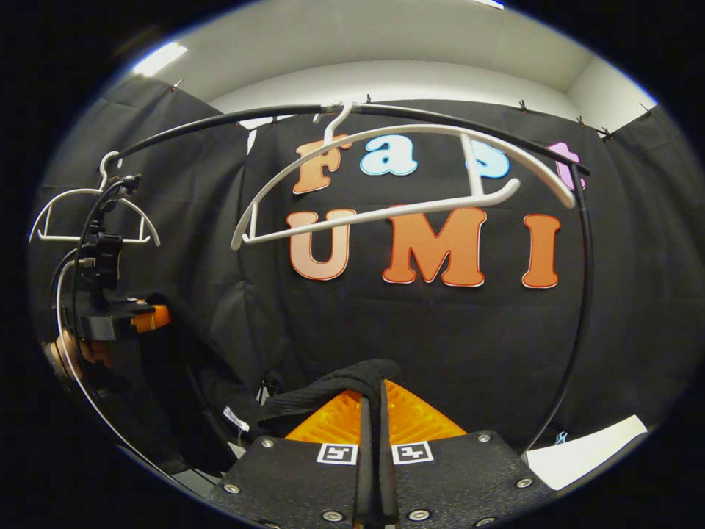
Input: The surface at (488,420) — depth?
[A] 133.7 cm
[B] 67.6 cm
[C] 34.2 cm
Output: [B]
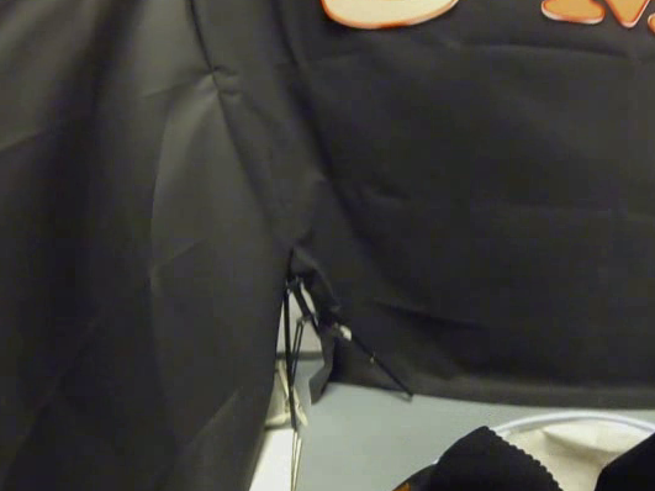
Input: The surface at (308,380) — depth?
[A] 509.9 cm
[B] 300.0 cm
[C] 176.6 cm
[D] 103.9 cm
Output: [D]
